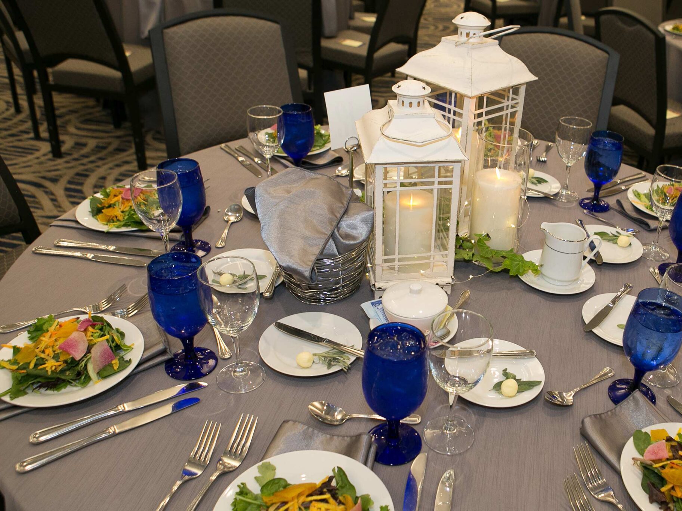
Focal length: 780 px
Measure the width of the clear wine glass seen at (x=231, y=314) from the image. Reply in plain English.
I'd say 0.069 m.
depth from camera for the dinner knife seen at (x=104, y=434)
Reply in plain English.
Depth: 0.946 m.
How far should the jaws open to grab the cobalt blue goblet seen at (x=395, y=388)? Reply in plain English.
My estimate is 0.076 m.
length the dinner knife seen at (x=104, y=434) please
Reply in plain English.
Probably 0.236 m.
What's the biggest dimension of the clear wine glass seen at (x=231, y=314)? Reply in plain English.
I'd put the clear wine glass seen at (x=231, y=314) at 0.184 m.
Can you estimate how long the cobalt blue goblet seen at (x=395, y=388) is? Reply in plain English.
Approximately 0.165 m.
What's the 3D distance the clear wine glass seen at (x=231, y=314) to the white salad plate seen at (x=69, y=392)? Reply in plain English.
That's roughly 0.221 m.
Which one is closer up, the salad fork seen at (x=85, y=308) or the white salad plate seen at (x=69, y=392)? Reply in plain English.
Going with the white salad plate.
